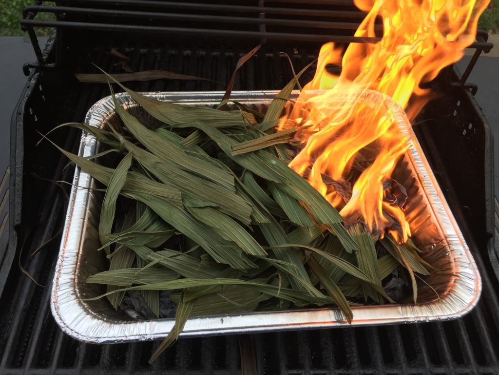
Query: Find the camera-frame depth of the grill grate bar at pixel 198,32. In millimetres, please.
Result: 464 mm
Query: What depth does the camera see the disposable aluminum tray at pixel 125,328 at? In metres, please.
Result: 0.36 m
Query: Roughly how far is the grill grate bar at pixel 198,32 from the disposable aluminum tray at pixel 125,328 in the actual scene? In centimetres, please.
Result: 28 cm
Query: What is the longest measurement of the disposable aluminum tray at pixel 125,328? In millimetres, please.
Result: 339 mm
